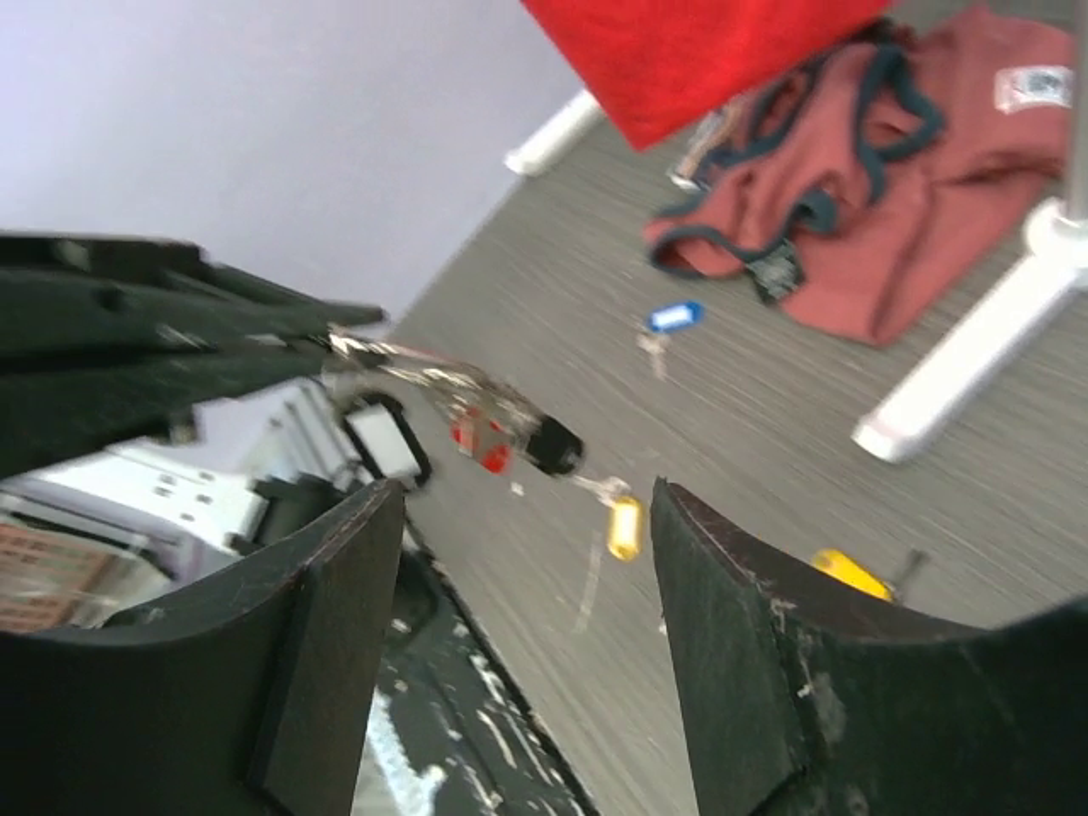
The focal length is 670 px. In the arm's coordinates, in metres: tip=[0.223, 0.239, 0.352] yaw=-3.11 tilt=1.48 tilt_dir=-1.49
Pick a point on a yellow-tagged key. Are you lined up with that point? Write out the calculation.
Yellow-tagged key: pixel (624, 526)
Going straight down, the gripper lands at: (830, 720)
Gap right in the image ~ -0.115 m
Gap up in the image ~ 0.149 m
Image right, in the arm's axes = (cos(yaw), sin(yaw)) = (cos(-3.11), sin(-3.11)) = (-1.000, -0.032)
Image up, in the arm's axes = (-sin(yaw), cos(yaw)) = (0.032, -1.000)
Move = gap right * image right + gap up * image up = -0.115 * (-1.000, -0.032) + 0.149 * (0.032, -1.000) = (0.120, -0.145) m
Goal = tip + move = (0.223, 0.239) + (0.120, -0.145) = (0.343, 0.094) m
Length of the move = sqrt(0.120**2 + (-0.145)**2) = 0.188 m
Lined up (within 0.02 m)? 0.188 >= 0.02, so no
